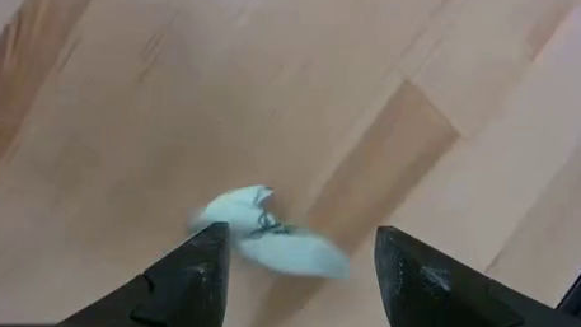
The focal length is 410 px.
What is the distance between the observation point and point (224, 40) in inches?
4.50

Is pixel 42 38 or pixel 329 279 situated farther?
pixel 329 279

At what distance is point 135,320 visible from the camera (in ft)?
0.194

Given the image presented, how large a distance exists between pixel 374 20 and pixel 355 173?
0.049 meters

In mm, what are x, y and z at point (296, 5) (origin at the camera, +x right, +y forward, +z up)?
(2, 120, 45)

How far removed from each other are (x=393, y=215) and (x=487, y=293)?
0.079m

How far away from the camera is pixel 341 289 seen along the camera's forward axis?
14.8cm

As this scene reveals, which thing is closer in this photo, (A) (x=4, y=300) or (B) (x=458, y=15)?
(A) (x=4, y=300)

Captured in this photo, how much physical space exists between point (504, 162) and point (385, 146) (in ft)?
0.183

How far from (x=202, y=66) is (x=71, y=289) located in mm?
73

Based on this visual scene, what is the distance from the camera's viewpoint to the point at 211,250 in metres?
0.088

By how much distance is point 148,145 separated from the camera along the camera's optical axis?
0.112 m

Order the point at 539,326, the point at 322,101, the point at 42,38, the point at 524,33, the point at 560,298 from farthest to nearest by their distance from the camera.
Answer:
the point at 560,298 → the point at 524,33 → the point at 322,101 → the point at 42,38 → the point at 539,326

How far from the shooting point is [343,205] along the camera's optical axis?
14.0 centimetres

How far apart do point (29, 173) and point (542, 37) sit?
0.177m

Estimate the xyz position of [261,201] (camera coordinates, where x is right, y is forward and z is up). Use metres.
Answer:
(-0.009, 0.126, -0.012)

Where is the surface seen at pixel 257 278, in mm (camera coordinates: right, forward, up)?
(-11, 131, -37)

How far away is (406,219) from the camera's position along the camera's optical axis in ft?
0.498

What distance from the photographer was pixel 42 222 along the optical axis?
106 millimetres

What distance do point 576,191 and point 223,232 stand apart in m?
0.164

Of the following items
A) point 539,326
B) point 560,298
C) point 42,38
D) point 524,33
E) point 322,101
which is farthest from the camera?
point 560,298

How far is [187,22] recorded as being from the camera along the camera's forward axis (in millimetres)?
110

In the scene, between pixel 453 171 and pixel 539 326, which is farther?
pixel 453 171
